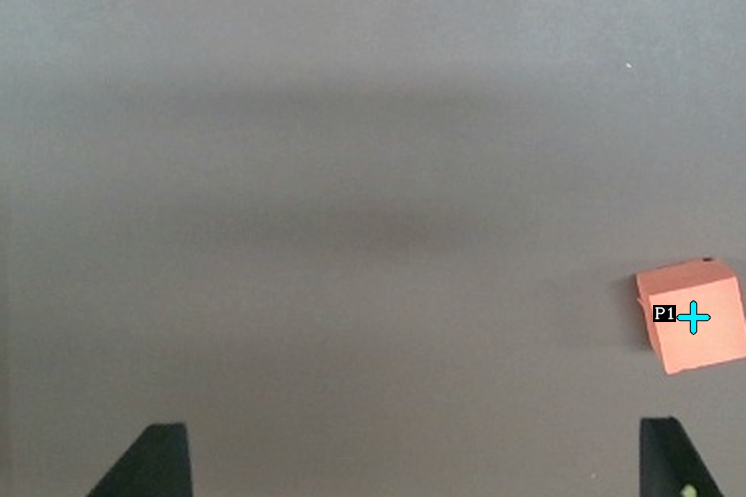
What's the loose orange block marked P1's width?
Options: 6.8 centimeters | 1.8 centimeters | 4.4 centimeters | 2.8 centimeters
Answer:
6.8 centimeters
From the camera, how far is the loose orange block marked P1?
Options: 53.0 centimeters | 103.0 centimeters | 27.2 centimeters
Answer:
53.0 centimeters
